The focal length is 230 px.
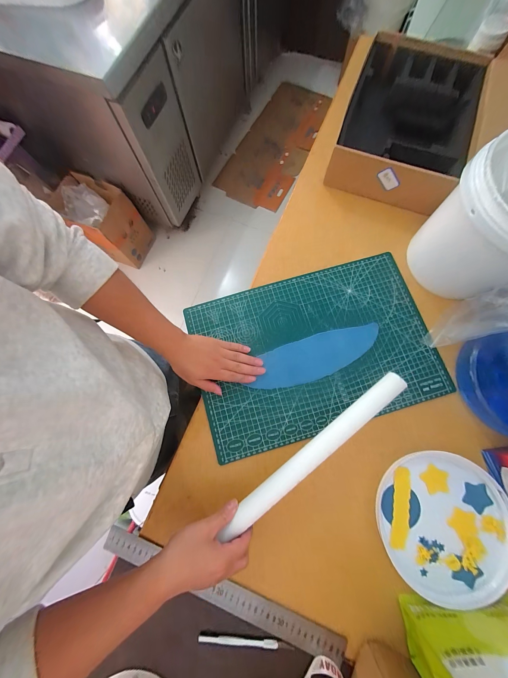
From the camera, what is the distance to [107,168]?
945mm

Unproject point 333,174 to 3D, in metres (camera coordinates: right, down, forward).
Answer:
(0.169, -0.350, 0.492)

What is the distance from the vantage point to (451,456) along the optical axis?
38.0 cm

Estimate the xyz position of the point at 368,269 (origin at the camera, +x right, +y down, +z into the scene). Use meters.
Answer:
(0.236, -0.143, 0.476)

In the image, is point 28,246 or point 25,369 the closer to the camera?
point 25,369

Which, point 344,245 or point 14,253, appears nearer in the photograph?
point 14,253

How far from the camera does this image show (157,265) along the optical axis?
1.390 metres

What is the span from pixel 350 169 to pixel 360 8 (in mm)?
1888

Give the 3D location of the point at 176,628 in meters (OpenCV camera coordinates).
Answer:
(-0.119, 0.443, 0.354)

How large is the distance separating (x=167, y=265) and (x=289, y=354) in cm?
122.1

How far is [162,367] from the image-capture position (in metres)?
0.501

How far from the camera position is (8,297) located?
0.184m

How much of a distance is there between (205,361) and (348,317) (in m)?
0.286

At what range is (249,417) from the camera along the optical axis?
0.415 metres

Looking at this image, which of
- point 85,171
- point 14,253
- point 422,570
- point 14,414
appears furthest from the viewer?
point 85,171

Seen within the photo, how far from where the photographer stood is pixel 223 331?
45.0cm

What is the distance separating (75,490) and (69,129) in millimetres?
1180

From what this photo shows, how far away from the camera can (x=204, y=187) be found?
136.8cm

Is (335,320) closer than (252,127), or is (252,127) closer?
(335,320)

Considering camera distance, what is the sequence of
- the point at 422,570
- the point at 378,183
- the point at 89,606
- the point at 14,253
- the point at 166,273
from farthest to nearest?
1. the point at 166,273
2. the point at 378,183
3. the point at 422,570
4. the point at 89,606
5. the point at 14,253

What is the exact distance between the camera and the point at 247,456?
1.306 feet

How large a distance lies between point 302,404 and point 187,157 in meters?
1.197

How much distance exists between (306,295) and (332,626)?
53.0 cm
